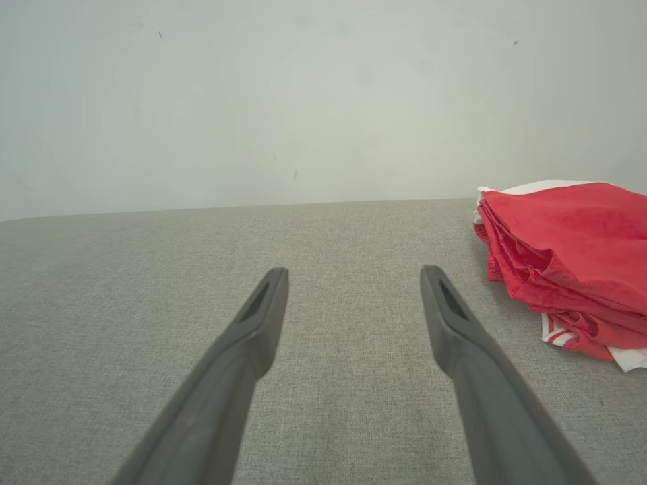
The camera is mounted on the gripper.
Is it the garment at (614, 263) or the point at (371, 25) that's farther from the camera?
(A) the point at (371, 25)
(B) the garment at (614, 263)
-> (A) the point at (371, 25)
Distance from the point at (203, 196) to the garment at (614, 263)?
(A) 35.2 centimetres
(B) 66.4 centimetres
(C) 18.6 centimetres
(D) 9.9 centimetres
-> (B) 66.4 centimetres
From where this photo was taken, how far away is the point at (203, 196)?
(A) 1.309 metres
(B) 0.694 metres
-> (B) 0.694 metres
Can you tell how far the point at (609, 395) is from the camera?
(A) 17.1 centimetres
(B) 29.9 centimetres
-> (A) 17.1 centimetres
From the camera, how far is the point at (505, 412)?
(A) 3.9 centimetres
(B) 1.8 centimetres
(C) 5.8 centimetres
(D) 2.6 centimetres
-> (C) 5.8 centimetres
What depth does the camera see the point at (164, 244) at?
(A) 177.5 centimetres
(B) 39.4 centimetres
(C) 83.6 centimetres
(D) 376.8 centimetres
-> (B) 39.4 centimetres
